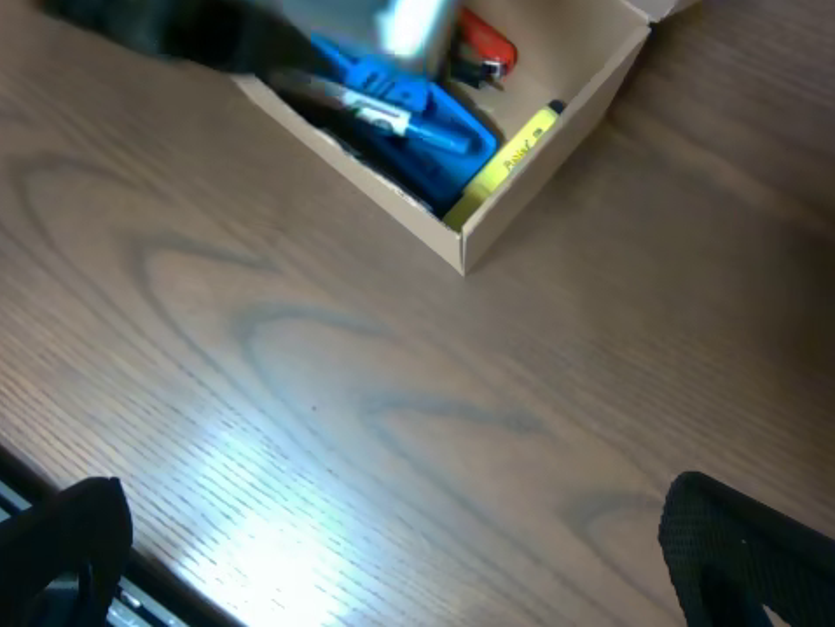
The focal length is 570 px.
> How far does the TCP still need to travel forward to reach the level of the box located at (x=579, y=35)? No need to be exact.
The gripper's remaining advance to be level with the box is 28 cm.
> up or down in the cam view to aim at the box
Judging by the wrist camera, the tool tip reaches alignment with the box by moving up.
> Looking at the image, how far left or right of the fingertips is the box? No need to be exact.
In the left-right direction, the box is displaced from the claw by 10 cm to the right.
